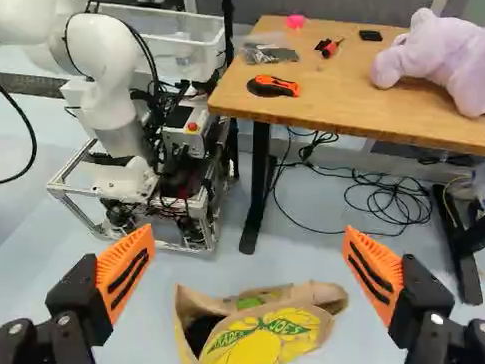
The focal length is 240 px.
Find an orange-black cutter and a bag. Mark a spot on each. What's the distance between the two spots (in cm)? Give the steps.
Orange-black cutter: pixel (274, 86), depth ≈ 51.9 cm
Bag: pixel (253, 340), depth ≈ 68.0 cm
Difference across the image ≈ 66.3 cm
Depth difference = 68.0 − 51.9 = 16.1 cm
Straight-line distance = √(difference across the image² + depth difference²) = √(66.3² + 16.1²) = 68.2 cm
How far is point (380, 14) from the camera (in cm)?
81.3
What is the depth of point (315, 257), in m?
1.01
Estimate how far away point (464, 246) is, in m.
0.95
